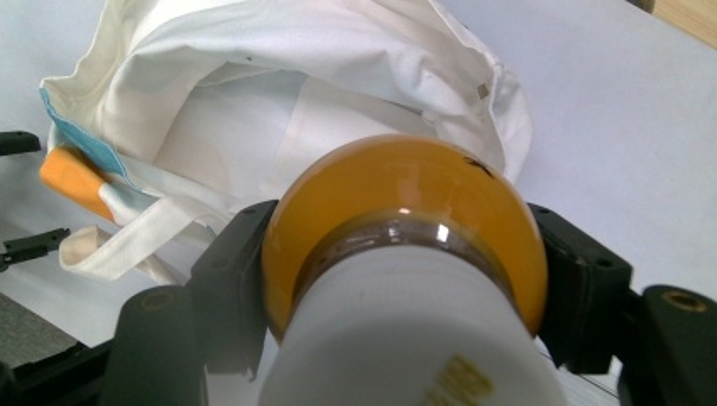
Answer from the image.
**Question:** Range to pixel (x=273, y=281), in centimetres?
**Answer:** 8.0 cm

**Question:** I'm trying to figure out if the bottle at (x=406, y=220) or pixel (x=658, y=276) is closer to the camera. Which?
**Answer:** The bottle at (x=406, y=220)

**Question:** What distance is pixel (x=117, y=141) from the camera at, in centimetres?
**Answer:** 25.4 cm

